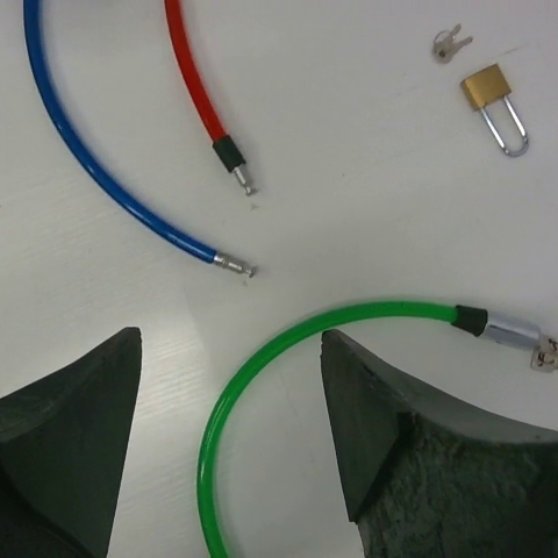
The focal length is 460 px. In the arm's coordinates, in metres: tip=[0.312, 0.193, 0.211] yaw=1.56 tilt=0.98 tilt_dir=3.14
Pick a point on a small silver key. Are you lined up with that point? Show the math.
Small silver key: at (548, 359)
Spot straight below the gripper: (238, 336)
Error right in the image ≈ 0.231 m
Error up in the image ≈ -0.019 m
Image right, in the arm's axes = (cos(yaw), sin(yaw)) = (cos(1.56), sin(1.56)) = (0.011, 1.000)
Image up, in the arm's axes = (-sin(yaw), cos(yaw)) = (-1.000, 0.011)
Move = error right · image right + error up · image up = 0.231 · (0.011, 1.000) + (-0.019) · (-1.000, 0.011) = (0.022, 0.231) m
Target = tip + move = (0.312, 0.193) + (0.022, 0.231) = (0.334, 0.424) m
Length of the move = √(0.022² + 0.231²) = 0.232 m
Lined up (within 0.02 m)? 0.232 ≥ 0.02, so no
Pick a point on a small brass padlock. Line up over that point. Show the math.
Small brass padlock: at (486, 86)
Spot straight below the gripper: (238, 336)
Error right in the image ≈ 0.195 m
Error up in the image ≈ 0.193 m
Image right, in the arm's axes = (cos(yaw), sin(yaw)) = (cos(1.56), sin(1.56)) = (0.011, 1.000)
Image up, in the arm's axes = (-sin(yaw), cos(yaw)) = (-1.000, 0.011)
Move = error right · image right + error up · image up = 0.195 · (0.011, 1.000) + 0.193 · (-1.000, 0.011) = (-0.191, 0.197) m
Target = tip + move = (0.312, 0.193) + (-0.191, 0.197) = (0.121, 0.390) m
Length of the move = √((-0.191)² + 0.197²) = 0.274 m
Lined up before the move (within 0.02 m)? 0.274 ≥ 0.02, so no
